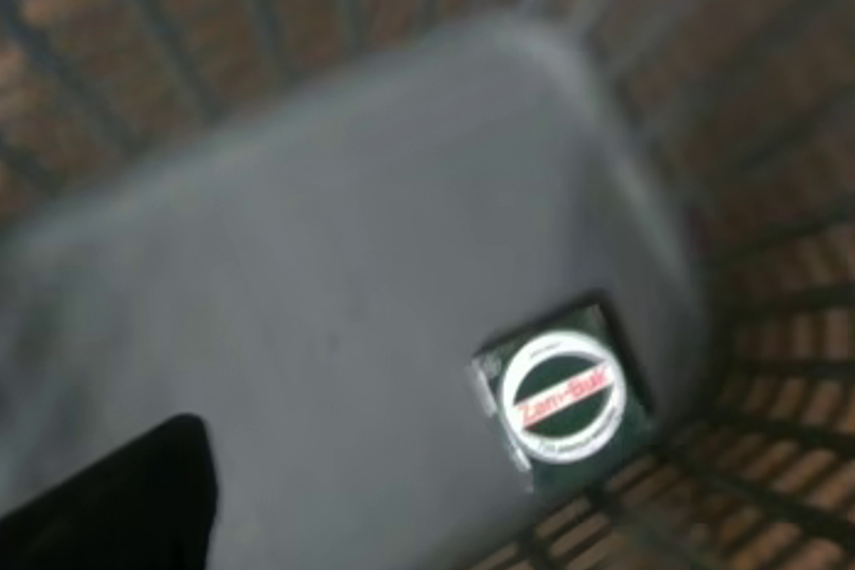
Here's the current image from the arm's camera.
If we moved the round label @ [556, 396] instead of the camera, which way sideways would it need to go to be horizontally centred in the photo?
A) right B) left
B
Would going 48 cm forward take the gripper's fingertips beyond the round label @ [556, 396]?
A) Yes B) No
A
